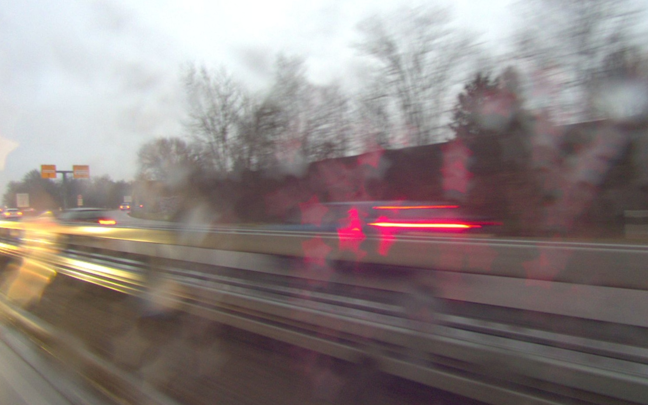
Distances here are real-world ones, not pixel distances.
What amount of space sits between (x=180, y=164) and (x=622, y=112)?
64.2m

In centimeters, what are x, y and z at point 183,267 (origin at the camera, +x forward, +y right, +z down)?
(1103, -346, 155)

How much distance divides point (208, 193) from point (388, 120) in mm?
25545

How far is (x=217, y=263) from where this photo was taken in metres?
11.2

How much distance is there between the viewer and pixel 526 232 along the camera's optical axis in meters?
2.34

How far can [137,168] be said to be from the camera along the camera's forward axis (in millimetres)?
70682

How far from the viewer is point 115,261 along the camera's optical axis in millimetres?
7233

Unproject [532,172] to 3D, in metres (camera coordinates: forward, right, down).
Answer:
(23.76, 11.64, -1.64)

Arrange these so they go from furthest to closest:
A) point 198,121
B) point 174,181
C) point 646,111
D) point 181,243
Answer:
point 174,181 > point 198,121 > point 646,111 > point 181,243

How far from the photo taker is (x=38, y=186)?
210 feet

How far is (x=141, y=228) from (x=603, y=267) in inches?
207

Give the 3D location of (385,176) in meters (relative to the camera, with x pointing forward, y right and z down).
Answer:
(28.84, 4.15, -1.70)

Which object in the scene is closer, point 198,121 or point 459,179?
point 459,179

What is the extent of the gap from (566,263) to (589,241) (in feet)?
0.78

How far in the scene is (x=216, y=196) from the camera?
135ft

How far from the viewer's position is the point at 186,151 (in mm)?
73807

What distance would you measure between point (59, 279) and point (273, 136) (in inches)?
1024

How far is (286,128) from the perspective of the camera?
120 feet

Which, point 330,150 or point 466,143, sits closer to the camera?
point 466,143

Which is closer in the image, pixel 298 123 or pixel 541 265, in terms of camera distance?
pixel 541 265

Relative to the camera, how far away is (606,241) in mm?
2072

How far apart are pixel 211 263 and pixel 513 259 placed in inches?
384

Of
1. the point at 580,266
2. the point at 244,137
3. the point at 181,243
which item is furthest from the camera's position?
the point at 244,137
